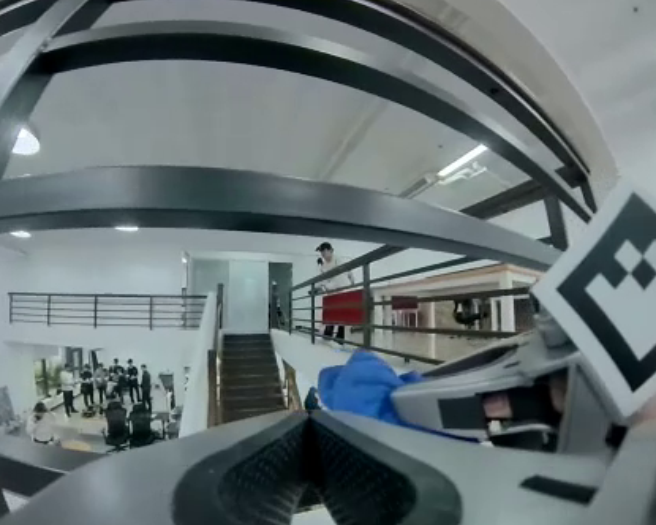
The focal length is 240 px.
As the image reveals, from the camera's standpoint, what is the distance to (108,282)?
187.96 inches

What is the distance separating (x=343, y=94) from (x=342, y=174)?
2032 millimetres

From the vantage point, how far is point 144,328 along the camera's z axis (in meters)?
4.741

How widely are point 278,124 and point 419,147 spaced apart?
2.510m

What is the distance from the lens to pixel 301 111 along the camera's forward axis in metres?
3.531

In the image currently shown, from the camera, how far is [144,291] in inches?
204.93

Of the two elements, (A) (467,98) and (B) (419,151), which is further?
(B) (419,151)

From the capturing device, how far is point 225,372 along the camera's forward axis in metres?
4.286

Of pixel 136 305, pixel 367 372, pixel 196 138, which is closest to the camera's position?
pixel 367 372

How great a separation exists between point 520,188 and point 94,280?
309.22 inches

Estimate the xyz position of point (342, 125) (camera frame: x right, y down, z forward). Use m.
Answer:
(0.267, -2.335, 3.860)

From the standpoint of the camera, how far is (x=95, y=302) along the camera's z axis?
172.06 inches

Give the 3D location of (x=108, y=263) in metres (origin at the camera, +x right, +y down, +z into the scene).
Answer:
(-5.788, -0.143, 4.881)

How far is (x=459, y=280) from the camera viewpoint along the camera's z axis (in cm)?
139.5

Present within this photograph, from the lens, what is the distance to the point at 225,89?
9.669ft

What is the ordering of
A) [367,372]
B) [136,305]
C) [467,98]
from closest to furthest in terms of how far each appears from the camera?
[367,372] < [467,98] < [136,305]

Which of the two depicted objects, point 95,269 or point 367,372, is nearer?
point 367,372

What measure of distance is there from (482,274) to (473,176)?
347.4 cm

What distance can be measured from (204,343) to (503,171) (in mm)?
6274

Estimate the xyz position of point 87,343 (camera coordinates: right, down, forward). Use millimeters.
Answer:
(-5904, 1851, 3998)

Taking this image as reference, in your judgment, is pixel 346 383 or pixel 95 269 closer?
pixel 346 383

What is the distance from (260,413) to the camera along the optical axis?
11.905ft

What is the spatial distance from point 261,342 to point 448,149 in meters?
5.709
